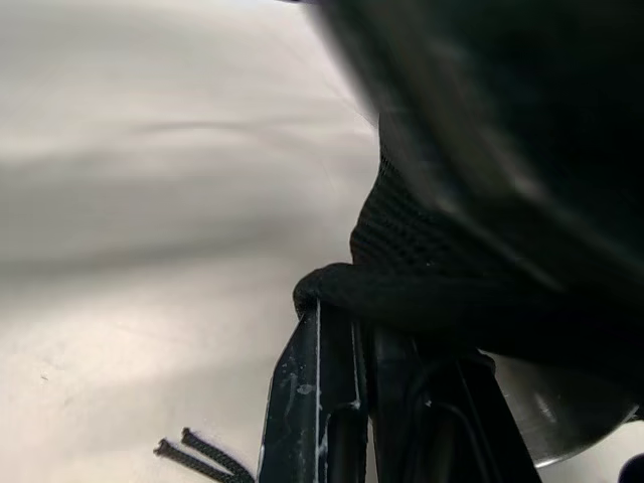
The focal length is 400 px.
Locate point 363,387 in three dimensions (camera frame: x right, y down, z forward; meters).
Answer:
(0.007, 0.023, 0.062)

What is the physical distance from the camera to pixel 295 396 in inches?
2.43

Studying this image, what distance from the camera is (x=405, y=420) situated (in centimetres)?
6.0

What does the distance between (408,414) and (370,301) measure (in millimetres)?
19

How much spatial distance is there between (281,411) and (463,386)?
0.094ft

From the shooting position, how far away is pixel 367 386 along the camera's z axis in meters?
0.065

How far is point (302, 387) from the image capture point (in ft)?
0.205

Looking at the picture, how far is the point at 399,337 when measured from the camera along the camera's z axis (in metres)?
0.068

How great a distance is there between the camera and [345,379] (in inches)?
2.47

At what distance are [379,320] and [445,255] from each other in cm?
1.6

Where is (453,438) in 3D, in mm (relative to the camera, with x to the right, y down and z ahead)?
(20, 29, 57)

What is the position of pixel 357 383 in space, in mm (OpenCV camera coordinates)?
(6, 22, 62)

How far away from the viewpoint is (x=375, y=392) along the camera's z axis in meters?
0.064

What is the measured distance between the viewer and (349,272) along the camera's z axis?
0.074 metres

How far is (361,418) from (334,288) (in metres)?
0.023

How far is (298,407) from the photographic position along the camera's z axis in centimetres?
6.1

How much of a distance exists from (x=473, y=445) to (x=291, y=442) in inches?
1.02
